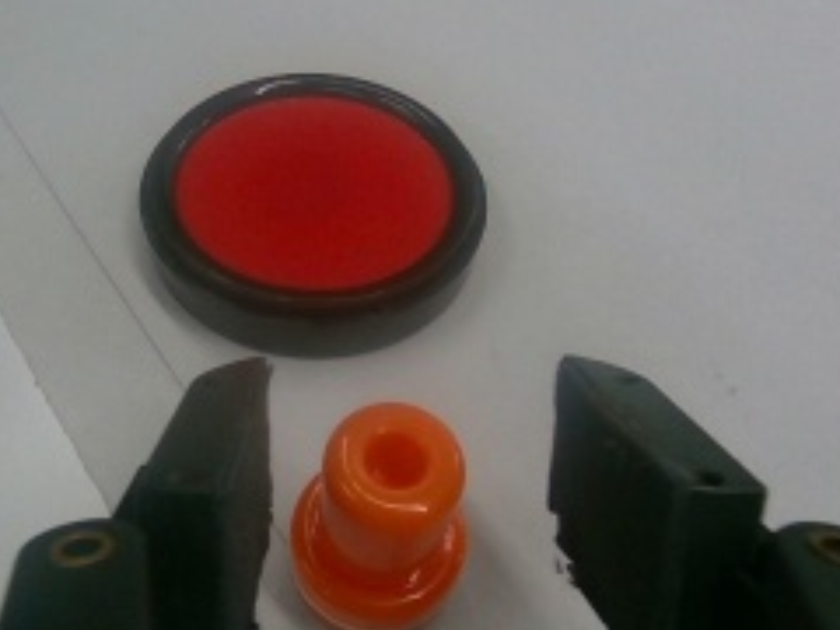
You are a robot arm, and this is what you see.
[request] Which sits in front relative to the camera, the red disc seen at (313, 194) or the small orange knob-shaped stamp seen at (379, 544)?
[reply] small orange knob-shaped stamp
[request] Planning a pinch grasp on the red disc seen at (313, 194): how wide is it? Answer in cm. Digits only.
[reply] 5.4
